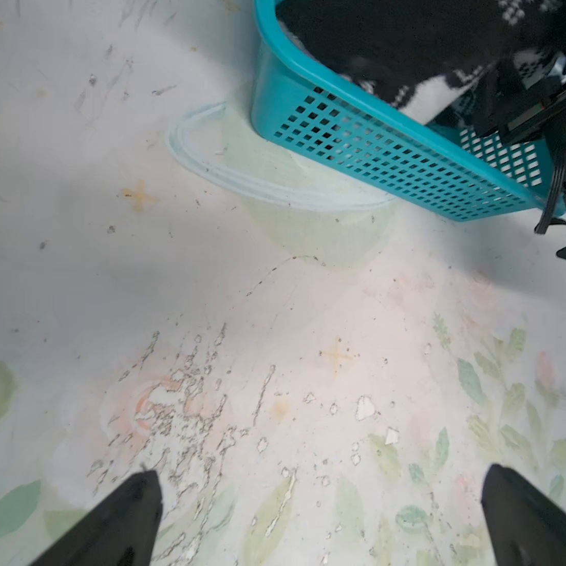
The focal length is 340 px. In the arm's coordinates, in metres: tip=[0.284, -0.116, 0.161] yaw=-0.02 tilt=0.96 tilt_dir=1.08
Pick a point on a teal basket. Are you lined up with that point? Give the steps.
Teal basket: at (456, 173)
Where the gripper would land if lowered straight down: (187, 440)
Offset right in the image ≈ 0.192 m
Offset up in the image ≈ 0.208 m
Image right, in the arm's axes = (cos(yaw), sin(yaw)) = (cos(-0.02), sin(-0.02)) = (1.000, -0.020)
Image up, in the arm's axes = (-sin(yaw), cos(yaw)) = (0.020, 1.000)
Move = offset right × image right + offset up × image up = 0.192 × (1.000, -0.020) + 0.208 × (0.020, 1.000) = (0.196, 0.204) m
New position = tip + move = (0.284, -0.116) + (0.196, 0.204) = (0.480, 0.088) m
Distance to move = √(0.196² + 0.204²) = 0.283 m
Lined up (within 0.02 m)? 0.283 ≥ 0.02, so no
